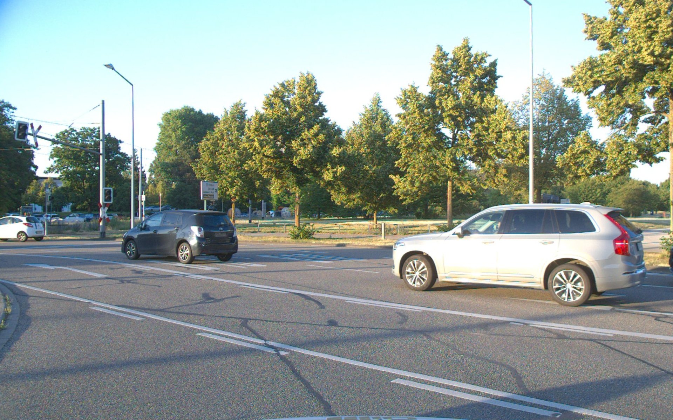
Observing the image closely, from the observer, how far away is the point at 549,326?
8.02 metres

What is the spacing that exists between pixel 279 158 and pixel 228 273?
18401 millimetres

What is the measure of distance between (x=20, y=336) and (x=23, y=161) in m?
60.5

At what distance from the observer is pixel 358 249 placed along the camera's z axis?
25.9m

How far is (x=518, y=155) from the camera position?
2486 cm

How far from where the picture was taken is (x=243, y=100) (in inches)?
1810

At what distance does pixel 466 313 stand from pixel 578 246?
253 centimetres

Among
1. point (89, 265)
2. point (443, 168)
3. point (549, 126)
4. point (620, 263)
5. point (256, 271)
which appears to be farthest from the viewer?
point (549, 126)

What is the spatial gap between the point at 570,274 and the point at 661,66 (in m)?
11.5

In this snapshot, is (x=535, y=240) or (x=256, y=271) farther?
(x=256, y=271)

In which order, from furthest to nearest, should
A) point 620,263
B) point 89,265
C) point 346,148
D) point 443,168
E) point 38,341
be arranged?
point 346,148 → point 443,168 → point 89,265 → point 620,263 → point 38,341

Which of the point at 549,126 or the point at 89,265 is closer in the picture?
the point at 89,265

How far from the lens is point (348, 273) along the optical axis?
585 inches

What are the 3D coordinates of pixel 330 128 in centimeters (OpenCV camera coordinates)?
(-71, -439, 3360)

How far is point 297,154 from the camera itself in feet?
103

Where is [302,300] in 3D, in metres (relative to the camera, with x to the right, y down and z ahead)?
(-0.70, 1.59, 10.05)

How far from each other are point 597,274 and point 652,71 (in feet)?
38.3

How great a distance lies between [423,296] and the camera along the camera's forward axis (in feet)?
35.2

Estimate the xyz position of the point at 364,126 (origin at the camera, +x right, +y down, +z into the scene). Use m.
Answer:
(1.58, -5.40, 39.73)

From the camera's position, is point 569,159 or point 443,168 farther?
point 443,168

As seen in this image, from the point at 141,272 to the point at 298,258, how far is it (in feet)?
21.4

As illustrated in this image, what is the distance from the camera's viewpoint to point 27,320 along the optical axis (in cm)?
786

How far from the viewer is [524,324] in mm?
8075
